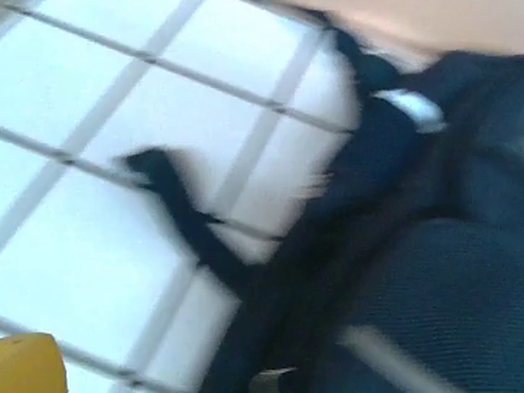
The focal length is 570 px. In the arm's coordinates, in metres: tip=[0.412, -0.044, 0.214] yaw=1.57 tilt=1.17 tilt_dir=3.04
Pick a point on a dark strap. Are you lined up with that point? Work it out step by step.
Dark strap: pixel (189, 220)
Spot straight below the gripper: below the picture
Error right in the picture ≈ -0.043 m
Error up in the picture ≈ 0.149 m
Picture right, in the arm's axes = (cos(yaw), sin(yaw)) = (cos(1.57), sin(1.57)) = (0.001, 1.000)
Picture up, in the arm's axes = (-sin(yaw), cos(yaw)) = (-1.000, 0.001)
Move = error right × picture right + error up × picture up = -0.043 × (0.001, 1.000) + 0.149 × (-1.000, 0.001) = (-0.149, -0.043) m
New position = tip + move = (0.412, -0.044) + (-0.149, -0.043) = (0.263, -0.087) m
Distance to move = √((-0.149)² + (-0.043)²) = 0.155 m
Lined up (within 0.02 m)? 0.155 ≥ 0.02, so no
